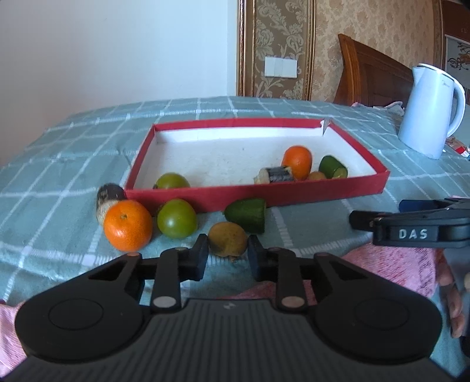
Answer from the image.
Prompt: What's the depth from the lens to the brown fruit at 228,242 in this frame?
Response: ~14.3 cm

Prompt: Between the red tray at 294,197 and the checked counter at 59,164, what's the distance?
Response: ~35.9 cm

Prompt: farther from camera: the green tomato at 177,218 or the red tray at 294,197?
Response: The red tray

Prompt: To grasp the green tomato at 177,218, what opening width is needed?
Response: ~3.3 cm

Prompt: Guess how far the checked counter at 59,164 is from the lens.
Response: ~28.4 cm

